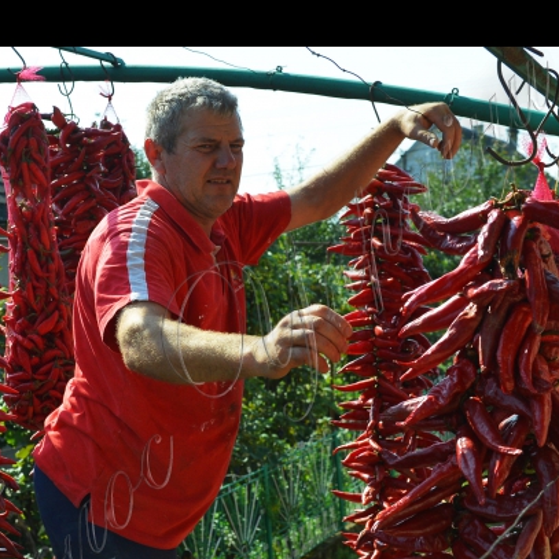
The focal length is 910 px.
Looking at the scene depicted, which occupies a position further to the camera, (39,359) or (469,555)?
(39,359)

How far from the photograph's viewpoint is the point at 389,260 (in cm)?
255

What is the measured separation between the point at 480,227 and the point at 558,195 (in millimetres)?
417

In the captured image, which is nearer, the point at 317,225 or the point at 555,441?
the point at 555,441

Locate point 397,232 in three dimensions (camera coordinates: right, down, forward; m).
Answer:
(0.33, -0.13, 2.58)

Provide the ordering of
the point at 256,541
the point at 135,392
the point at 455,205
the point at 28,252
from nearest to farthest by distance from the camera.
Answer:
the point at 135,392, the point at 28,252, the point at 256,541, the point at 455,205

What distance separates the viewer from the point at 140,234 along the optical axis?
1.99 m

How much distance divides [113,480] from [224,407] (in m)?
0.33

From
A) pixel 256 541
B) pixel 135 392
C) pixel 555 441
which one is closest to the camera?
pixel 555 441

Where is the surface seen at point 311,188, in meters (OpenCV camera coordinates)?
(0.09, -0.27, 2.75)

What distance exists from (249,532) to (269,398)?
110 centimetres

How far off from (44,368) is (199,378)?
163 centimetres

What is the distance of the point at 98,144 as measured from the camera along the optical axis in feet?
10.9

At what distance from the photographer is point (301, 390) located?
646cm

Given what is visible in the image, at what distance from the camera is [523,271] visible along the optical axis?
4.99 feet

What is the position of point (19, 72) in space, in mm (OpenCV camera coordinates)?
(-890, -710, 3144)

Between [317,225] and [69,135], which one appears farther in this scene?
[317,225]

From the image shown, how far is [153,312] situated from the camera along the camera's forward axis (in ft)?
5.86

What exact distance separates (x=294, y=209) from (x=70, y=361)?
3.39ft

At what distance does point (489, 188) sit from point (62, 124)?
8.73m

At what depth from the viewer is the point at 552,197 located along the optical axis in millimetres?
1892

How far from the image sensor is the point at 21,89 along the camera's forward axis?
317 centimetres

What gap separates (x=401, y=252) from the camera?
2.58m
